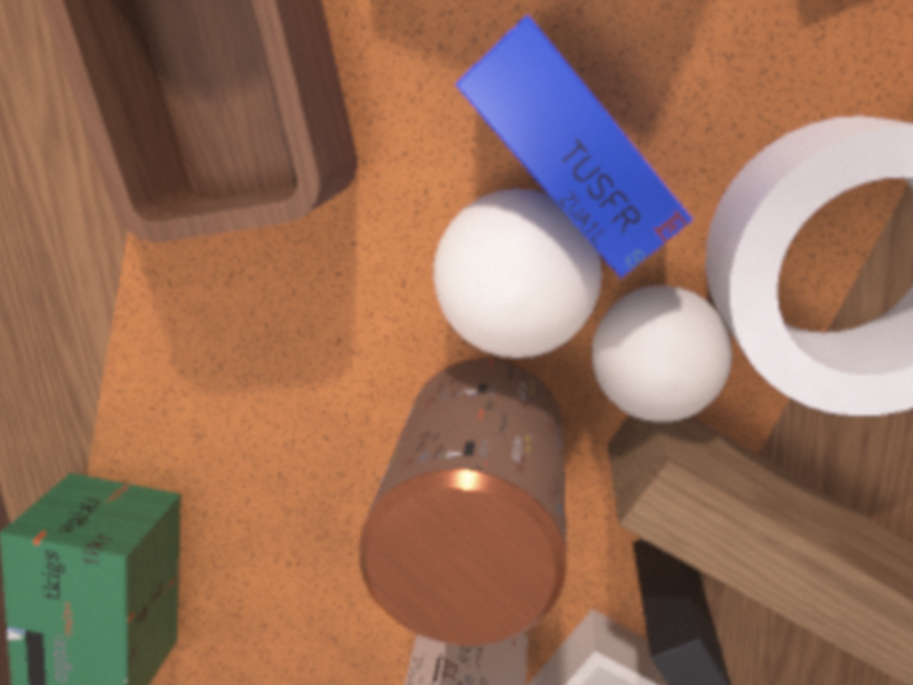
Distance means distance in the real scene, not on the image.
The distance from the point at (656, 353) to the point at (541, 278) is 5.5 centimeters.
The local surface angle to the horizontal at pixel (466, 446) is 90 degrees.
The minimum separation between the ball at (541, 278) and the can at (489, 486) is 1.7 centimeters.
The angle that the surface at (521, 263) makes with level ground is 23 degrees.
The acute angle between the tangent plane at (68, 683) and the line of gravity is 90 degrees.
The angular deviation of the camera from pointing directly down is 22 degrees.
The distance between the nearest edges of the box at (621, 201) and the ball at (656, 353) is 2.0 centimeters.
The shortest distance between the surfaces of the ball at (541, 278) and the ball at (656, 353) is 0.8 centimeters.
